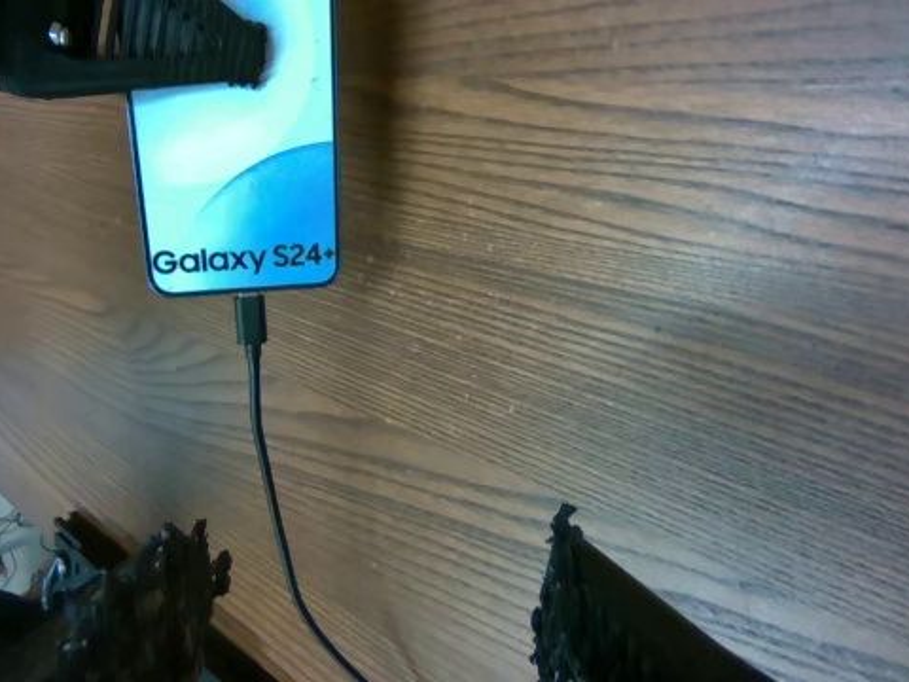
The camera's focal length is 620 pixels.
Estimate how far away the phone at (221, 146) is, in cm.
22.6
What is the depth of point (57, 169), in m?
0.48
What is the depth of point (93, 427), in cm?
50.4
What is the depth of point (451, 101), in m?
0.26
